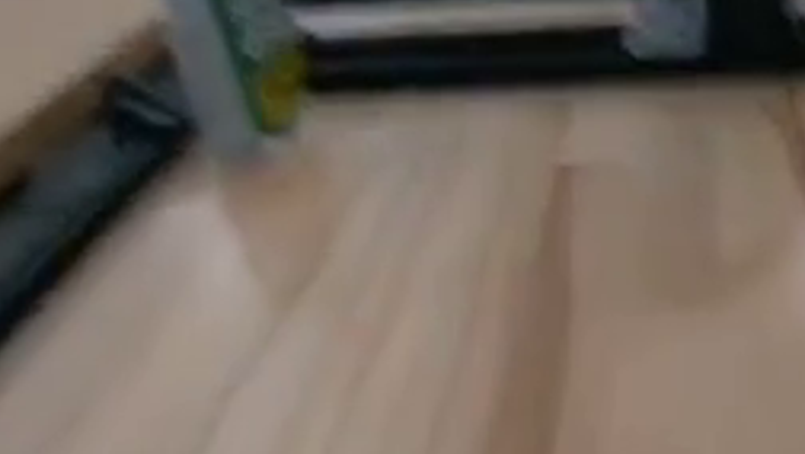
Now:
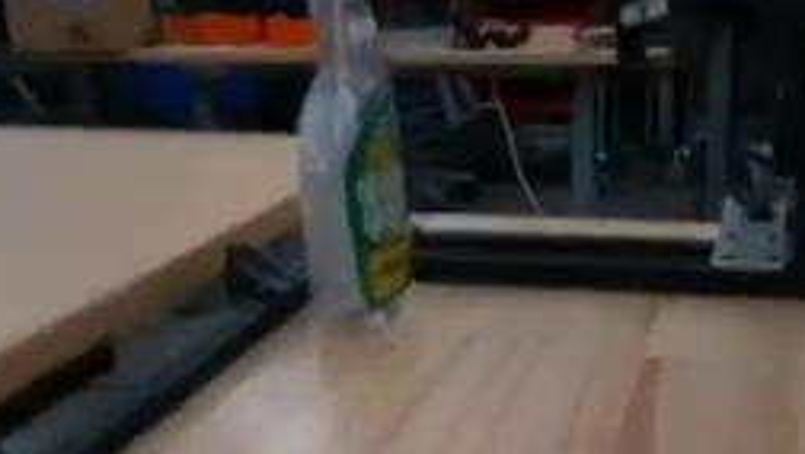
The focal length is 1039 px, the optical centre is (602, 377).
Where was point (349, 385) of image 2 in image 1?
[254, 223]
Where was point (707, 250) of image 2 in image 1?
[619, 33]
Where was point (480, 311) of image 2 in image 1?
[385, 126]
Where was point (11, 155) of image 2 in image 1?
out of view
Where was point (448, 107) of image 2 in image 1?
out of view
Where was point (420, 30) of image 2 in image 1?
out of view
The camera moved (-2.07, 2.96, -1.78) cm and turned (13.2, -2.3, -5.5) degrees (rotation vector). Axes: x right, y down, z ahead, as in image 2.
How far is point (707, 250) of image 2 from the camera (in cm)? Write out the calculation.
Same point in image 1: (619, 33)
Lens distortion: small
Without the rotation = (619, 33) rotated by (-13.2, 2.3, 5.5) degrees = (679, 288)
Parallax in y = 288 - 250 = 38 px
Pixels from centre = 288 - 377 = -89 px
Depth = (focal length * move down - pixels from centre * move ahead) / parallax = (1039 * 2.96 - (-89) * (-1.78)) / 38 = (3075.44 - 158.42) / 38 = 2917.02 / 38 = 76.8 cm
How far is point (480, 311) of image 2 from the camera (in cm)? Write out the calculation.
Same point in image 1: (385, 126)
Lens distortion: small
Without the rotation = (385, 126) rotated by (-13.2, 2.3, 5.5) degrees = (447, 354)
Parallax in y = 354 - 311 = 43 px
Pixels from centre = 354 - 377 = -23 px
Depth = (focal length * move down - pixels from centre * move ahead) / parallax = (1039 * 2.96 - (-23) * (-1.78)) / 43 = (3075.44 - 40.94) / 43 = 3034.5 / 43 = 70.6 cm
